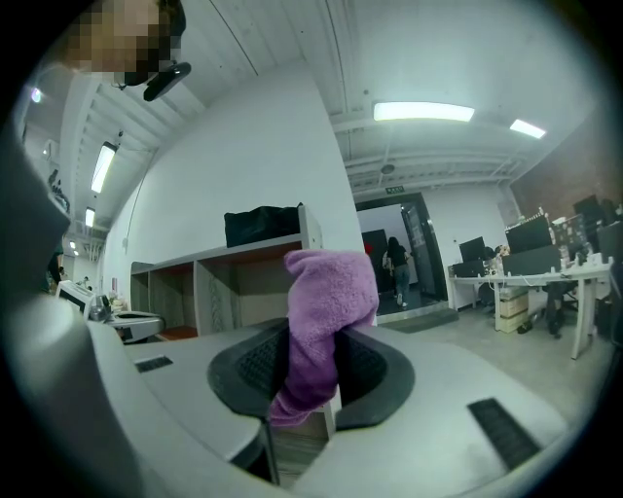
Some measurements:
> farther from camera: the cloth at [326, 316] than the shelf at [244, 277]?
no
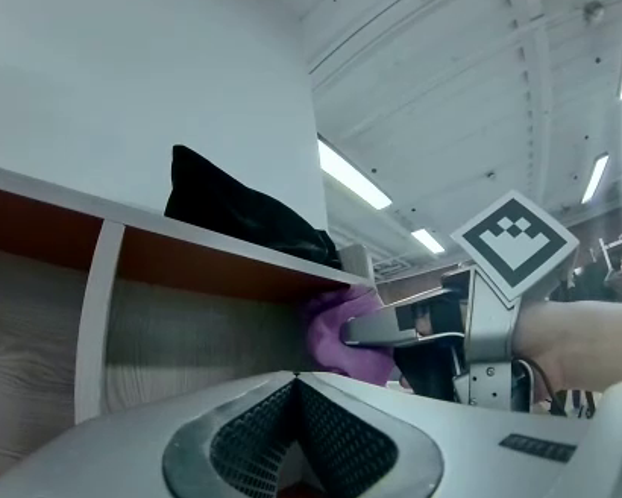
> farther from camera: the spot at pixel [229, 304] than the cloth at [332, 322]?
yes
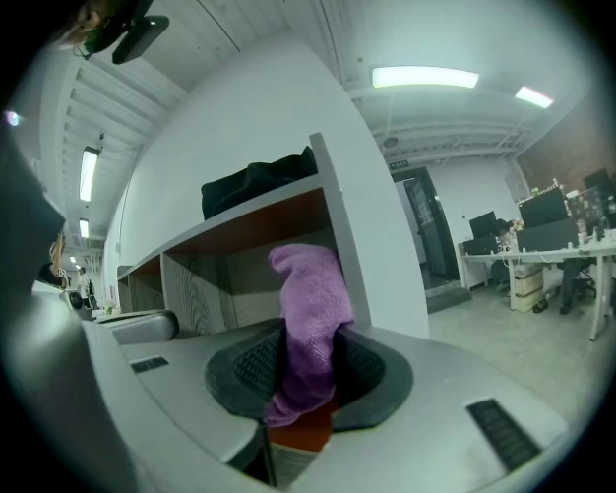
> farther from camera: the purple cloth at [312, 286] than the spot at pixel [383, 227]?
no
